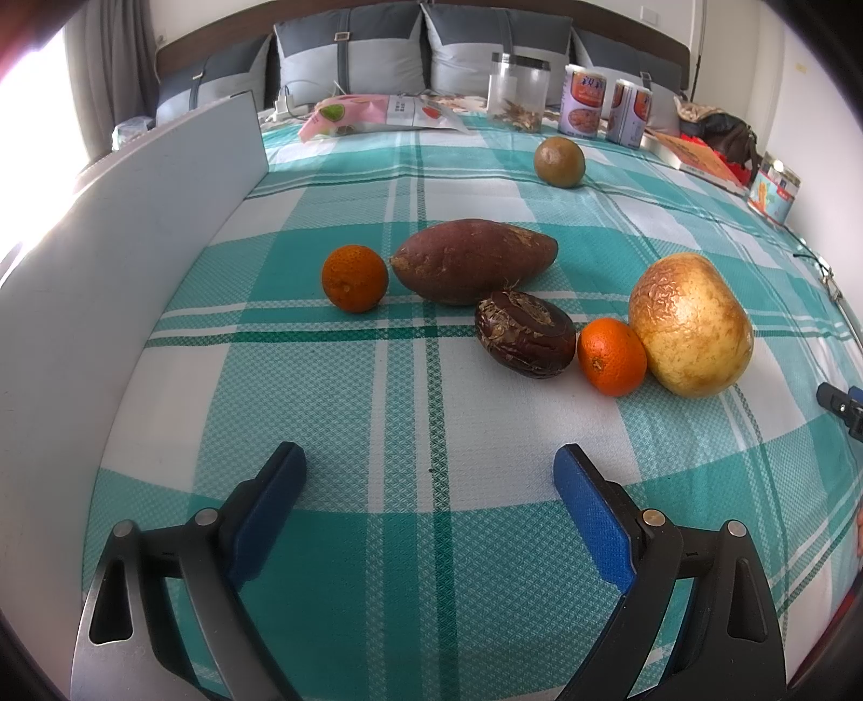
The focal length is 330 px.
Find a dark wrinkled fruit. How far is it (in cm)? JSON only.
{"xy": [522, 329], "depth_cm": 12.2}
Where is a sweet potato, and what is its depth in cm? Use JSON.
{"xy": [457, 261], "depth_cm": 13.7}
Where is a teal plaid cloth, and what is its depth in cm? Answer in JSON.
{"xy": [430, 565], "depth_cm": 9.3}
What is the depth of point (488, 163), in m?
0.282
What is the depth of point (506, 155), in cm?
30.1
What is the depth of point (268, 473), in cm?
8.7
